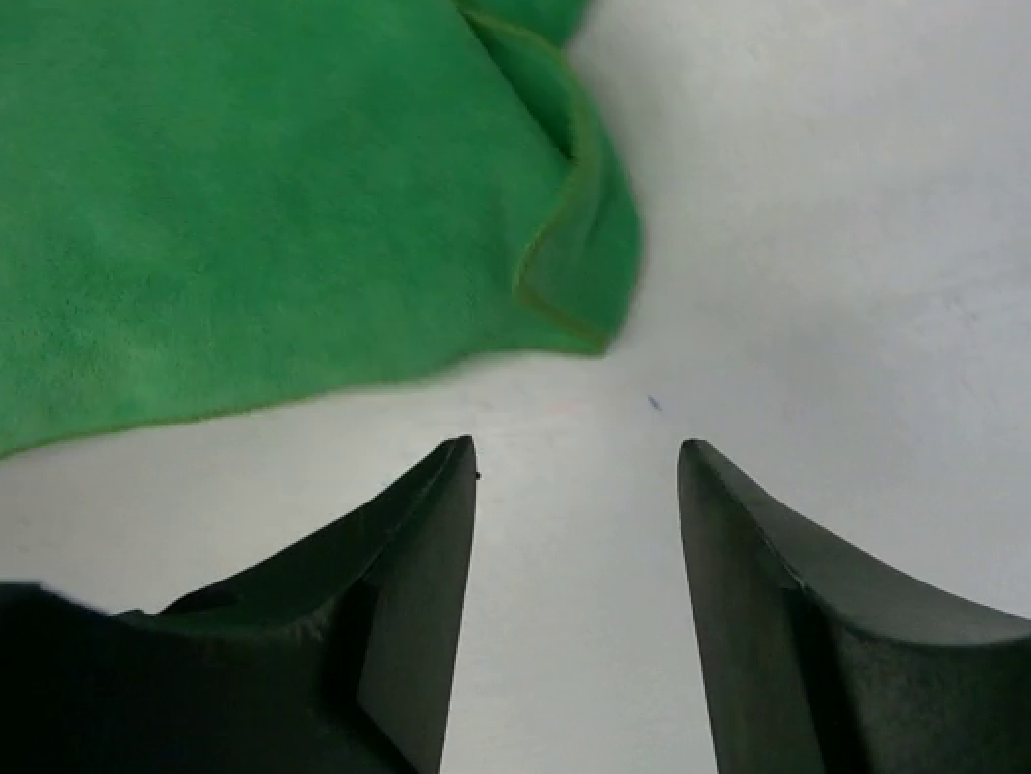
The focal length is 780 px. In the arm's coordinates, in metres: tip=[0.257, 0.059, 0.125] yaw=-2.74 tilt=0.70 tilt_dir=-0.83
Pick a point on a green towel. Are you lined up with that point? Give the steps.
Green towel: pixel (271, 141)
Going straight down, the gripper lands at: (671, 348)
Offset right in the picture ~ -0.120 m
Offset up in the picture ~ 0.066 m
Picture right, in the arm's axes = (cos(yaw), sin(yaw)) = (cos(-2.74), sin(-2.74)) = (-0.920, -0.391)
Picture up, in the arm's axes = (-sin(yaw), cos(yaw)) = (0.391, -0.920)
Move = offset right * picture right + offset up * picture up = -0.120 * (-0.920, -0.391) + 0.066 * (0.391, -0.920) = (0.136, -0.014) m
New position = tip + move = (0.257, 0.059) + (0.136, -0.014) = (0.393, 0.045) m
Length of the move = sqrt(0.136**2 + (-0.014)**2) = 0.137 m
Lined up (within 0.02 m)? 0.137 >= 0.02, so no
